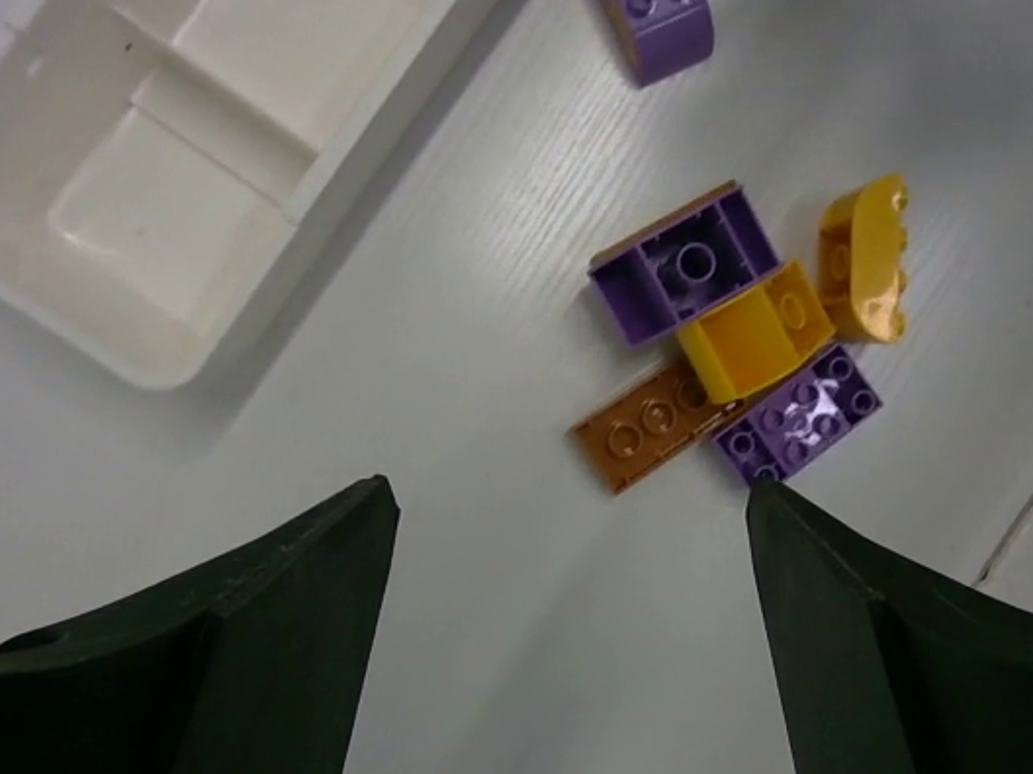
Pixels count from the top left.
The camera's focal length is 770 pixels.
A gripper closing on the yellow lego located at <861, 223> needs an opening of about 3.1 cm.
The longest side of the yellow lego located at <861, 223> is approximately 5.5 cm.
The segment joining the brown lego located at <666, 413> and the yellow lego located at <861, 223> has a length of 10.1 cm.
